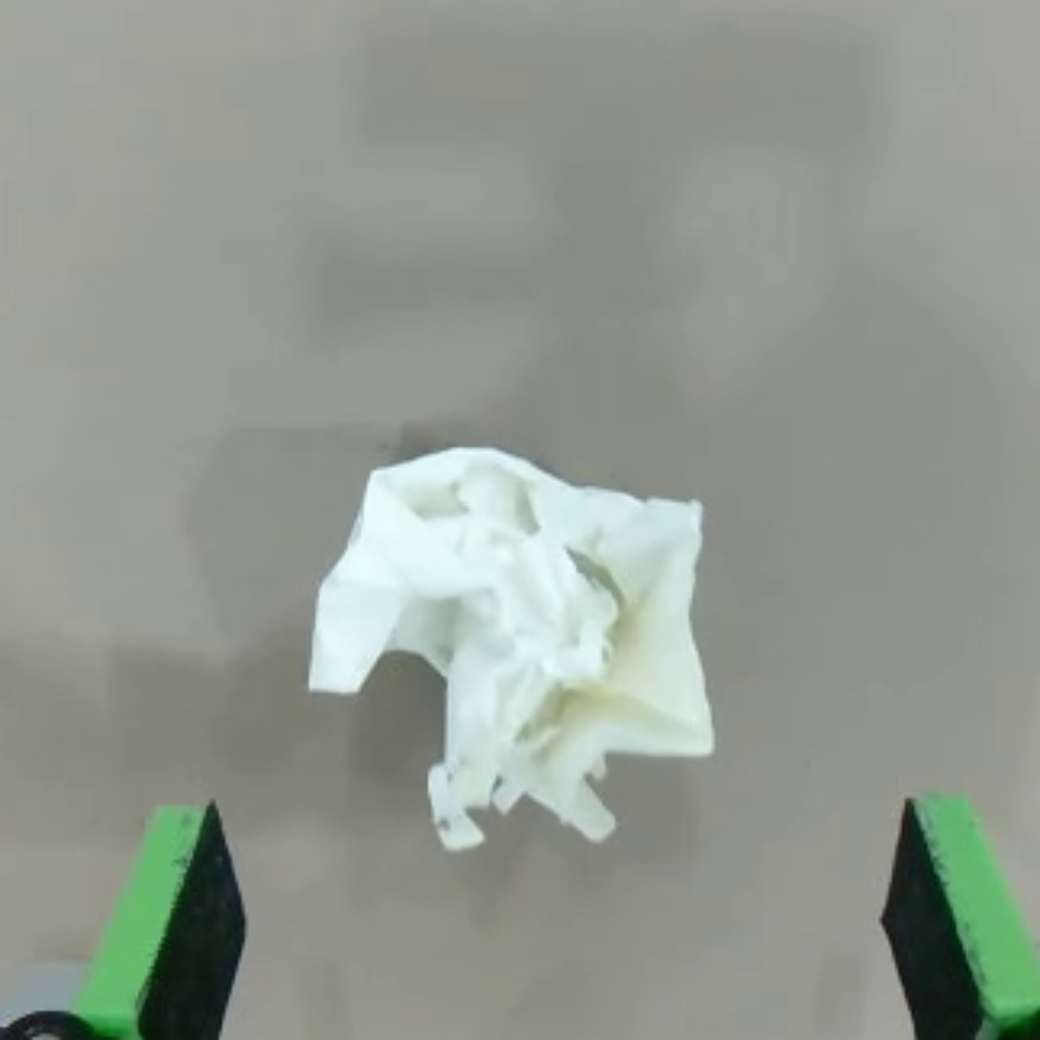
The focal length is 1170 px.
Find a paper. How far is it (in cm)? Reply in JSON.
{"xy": [542, 590], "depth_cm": 16.0}
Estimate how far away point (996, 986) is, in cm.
9.8
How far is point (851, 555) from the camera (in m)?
0.185
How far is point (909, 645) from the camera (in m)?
0.188
